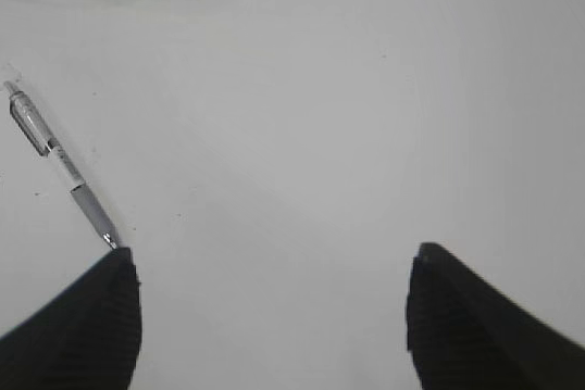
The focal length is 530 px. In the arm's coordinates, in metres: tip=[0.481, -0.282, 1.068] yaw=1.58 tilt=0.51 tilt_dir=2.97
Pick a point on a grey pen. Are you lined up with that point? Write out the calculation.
Grey pen: at (22, 110)
Going straight down, the gripper lands at: (225, 211)
Error right in the picture ≈ -0.147 m
Error up in the picture ≈ 0.074 m
Picture right, in the arm's axes = (cos(yaw), sin(yaw)) = (cos(1.58), sin(1.58)) = (-0.009, 1.000)
Picture up, in the arm's axes = (-sin(yaw), cos(yaw)) = (-1.000, -0.009)
Move = error right × picture right + error up × picture up = -0.147 × (-0.009, 1.000) + 0.074 × (-1.000, -0.009) = (-0.073, -0.148) m
Goal = tip + move = (0.481, -0.282) + (-0.073, -0.148) = (0.408, -0.430) m
Length of the move = √((-0.073)² + (-0.148)²) = 0.165 m
Lined up (within 0.02 m)? 0.165 ≥ 0.02, so no
